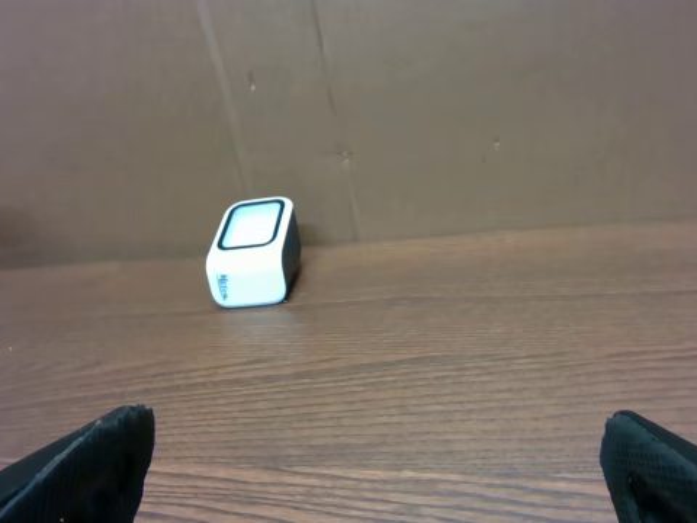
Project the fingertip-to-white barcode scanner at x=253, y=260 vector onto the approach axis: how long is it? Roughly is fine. Approximately 15 inches.
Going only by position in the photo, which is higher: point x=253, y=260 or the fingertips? Point x=253, y=260.
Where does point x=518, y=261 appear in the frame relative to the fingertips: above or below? Above.
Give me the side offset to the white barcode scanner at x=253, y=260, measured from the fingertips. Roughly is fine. 5 inches to the left.
